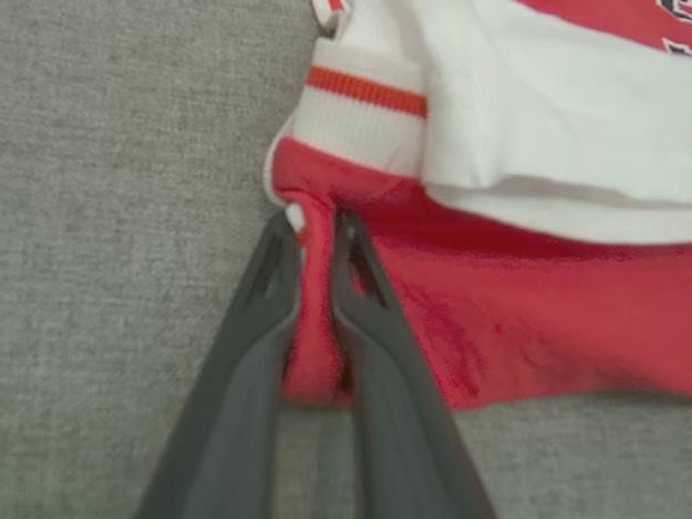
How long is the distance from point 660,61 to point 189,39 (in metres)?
0.105

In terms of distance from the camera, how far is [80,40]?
0.103 m

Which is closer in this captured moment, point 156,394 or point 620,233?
point 156,394

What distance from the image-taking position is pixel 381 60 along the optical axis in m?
0.090

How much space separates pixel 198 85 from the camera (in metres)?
0.109

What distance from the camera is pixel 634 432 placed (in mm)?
112

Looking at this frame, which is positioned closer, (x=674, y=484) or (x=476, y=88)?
(x=476, y=88)

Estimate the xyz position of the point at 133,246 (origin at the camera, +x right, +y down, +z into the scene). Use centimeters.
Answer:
(-3.6, -0.2, 9.0)

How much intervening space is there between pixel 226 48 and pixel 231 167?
0.106 ft

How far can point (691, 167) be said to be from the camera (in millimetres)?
116

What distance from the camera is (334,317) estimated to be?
0.267 ft

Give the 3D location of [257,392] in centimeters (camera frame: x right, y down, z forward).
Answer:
(-1.1, 1.6, 6.7)

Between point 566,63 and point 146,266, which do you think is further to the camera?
point 566,63

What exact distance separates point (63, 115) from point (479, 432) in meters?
0.095

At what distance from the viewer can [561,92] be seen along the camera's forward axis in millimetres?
107

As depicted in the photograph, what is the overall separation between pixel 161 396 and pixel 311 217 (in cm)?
3.8

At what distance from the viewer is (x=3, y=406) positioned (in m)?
0.075

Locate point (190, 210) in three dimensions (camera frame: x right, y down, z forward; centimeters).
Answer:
(-2.8, -0.9, 9.6)

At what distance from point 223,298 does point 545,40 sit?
0.273ft

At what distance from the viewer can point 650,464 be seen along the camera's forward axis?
0.110 metres

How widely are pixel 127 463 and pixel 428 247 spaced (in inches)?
2.47
